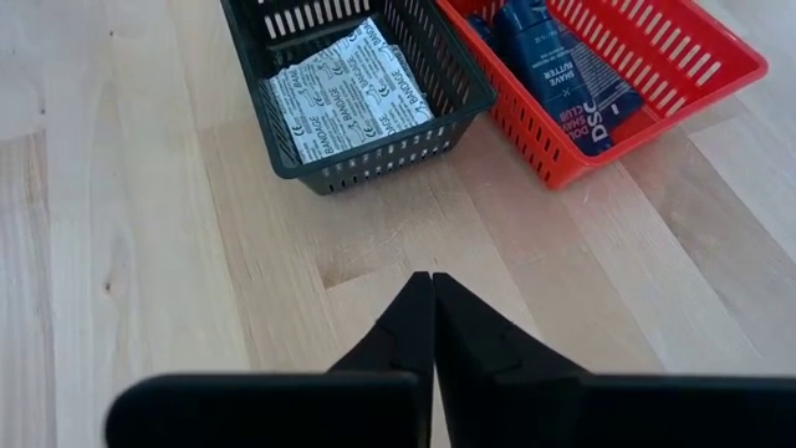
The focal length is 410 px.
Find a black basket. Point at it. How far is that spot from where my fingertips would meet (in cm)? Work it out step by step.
Where the fingertips would meet: at (435, 290), depth ≈ 10.9 cm
Black basket: at (282, 29), depth ≈ 27.5 cm
Forward = object depth − fingertip depth = 27.5 − 10.9 = 16.6 cm
Right of the fingertips ≈ -8.8 cm
Down from the fingertips ≈ -15.0 cm
Total distance = √(forward² + right² + down²) = √(16.6² + (-8.8)² + (-15.0)²) = 24.0 cm
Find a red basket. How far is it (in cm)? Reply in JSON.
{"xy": [687, 62], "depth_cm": 22.1}
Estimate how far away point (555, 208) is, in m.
0.23
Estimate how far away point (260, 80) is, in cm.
21.7
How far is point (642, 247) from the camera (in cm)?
21.8
